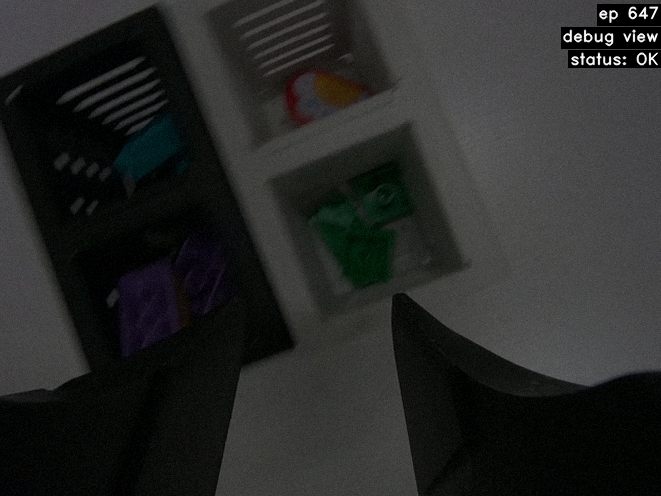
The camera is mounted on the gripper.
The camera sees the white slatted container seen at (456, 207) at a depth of 19.0 centimeters.
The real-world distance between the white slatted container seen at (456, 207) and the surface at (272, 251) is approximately 8.9 centimeters.
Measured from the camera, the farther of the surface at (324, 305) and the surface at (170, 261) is the surface at (170, 261).
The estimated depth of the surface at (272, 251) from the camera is 19.8 centimeters.
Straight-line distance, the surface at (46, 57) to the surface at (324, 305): 19.2 centimeters.
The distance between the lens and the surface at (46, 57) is 20.9 centimeters.
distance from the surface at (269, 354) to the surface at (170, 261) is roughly 8.6 centimeters
